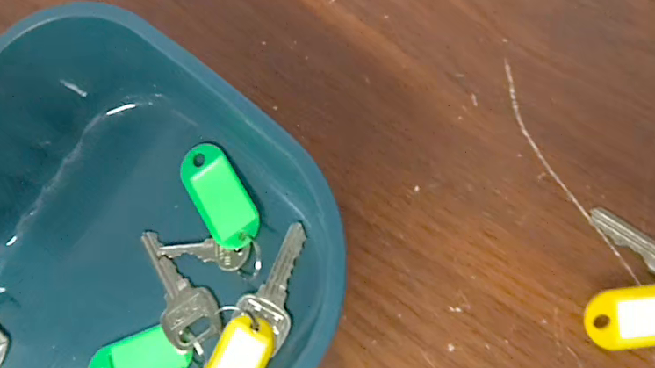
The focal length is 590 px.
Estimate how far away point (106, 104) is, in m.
0.273
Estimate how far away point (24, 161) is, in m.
0.258
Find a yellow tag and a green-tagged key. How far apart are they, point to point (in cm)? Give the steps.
Yellow tag: pixel (242, 355), depth ~ 24.6 cm
Green-tagged key: pixel (219, 194), depth ~ 26.0 cm
Offset in the image plane ~ 6.3 cm
Depth offset = 26.0 - 24.6 = 1.4 cm
Straight-line distance = sqrt(offset in the image plane**2 + depth offset**2) = sqrt(6.3**2 + 1.4**2) = 6.5 cm
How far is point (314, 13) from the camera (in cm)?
28.4
